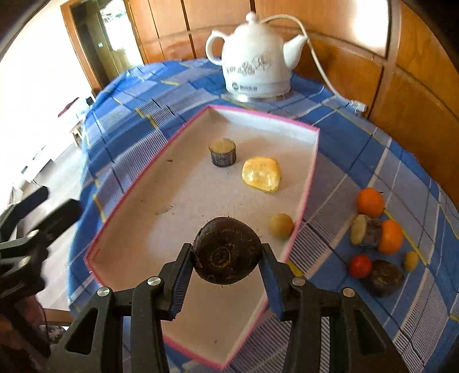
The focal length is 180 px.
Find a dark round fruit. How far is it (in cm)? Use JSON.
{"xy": [227, 248], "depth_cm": 10.6}
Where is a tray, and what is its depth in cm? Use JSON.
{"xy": [180, 190], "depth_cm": 21.9}
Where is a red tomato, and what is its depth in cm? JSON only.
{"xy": [361, 266], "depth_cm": 13.2}
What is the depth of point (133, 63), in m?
2.654
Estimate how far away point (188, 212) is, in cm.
20.2
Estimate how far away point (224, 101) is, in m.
0.337
